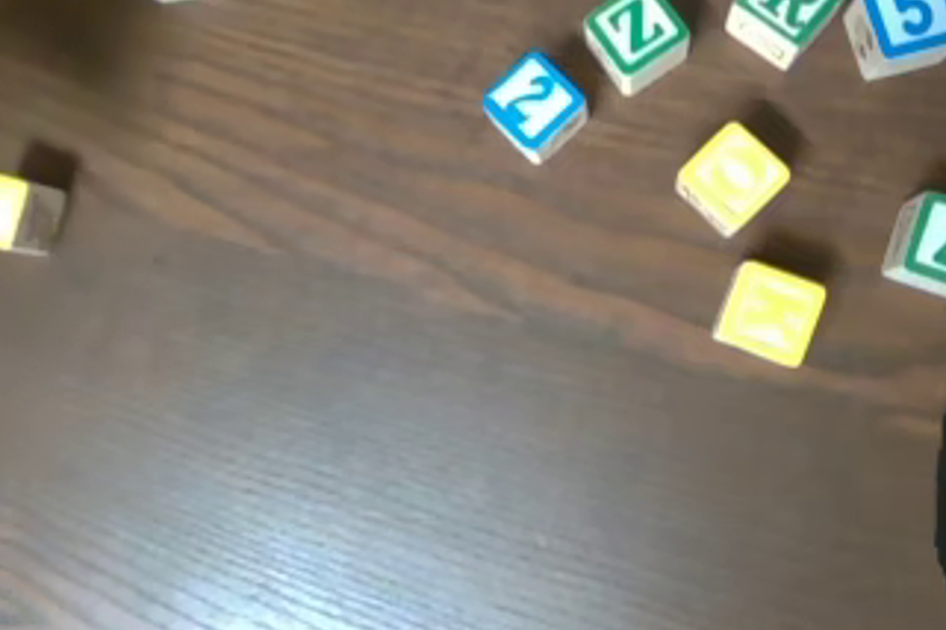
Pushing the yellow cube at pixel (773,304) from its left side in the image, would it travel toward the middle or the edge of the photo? the edge
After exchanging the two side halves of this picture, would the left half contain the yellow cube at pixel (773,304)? yes
